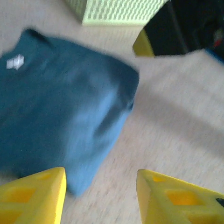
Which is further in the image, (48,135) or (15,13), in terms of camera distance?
(15,13)

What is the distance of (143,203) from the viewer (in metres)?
0.08

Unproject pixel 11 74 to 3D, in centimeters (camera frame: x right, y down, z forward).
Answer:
(-11.3, -4.2, 19.4)

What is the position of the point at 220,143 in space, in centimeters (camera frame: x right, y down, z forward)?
(19.9, 5.8, 34.5)

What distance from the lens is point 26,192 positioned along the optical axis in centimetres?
6.9

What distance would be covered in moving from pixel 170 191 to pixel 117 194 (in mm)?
161

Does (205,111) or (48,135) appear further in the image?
(205,111)

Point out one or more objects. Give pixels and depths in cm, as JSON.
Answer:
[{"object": "white label", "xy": [15, 62], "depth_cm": 20.2}]

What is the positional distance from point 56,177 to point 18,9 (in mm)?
403

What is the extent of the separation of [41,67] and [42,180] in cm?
17.0

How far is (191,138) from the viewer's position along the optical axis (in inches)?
12.71

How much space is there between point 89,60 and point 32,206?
213mm

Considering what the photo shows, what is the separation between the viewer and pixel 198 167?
0.953ft

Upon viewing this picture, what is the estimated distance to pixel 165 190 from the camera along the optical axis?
2.77 inches

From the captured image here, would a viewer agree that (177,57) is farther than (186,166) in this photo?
Yes

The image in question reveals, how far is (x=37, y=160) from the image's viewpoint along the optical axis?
15.3 cm

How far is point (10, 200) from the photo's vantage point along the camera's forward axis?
0.213ft

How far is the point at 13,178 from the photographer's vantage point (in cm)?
18.3
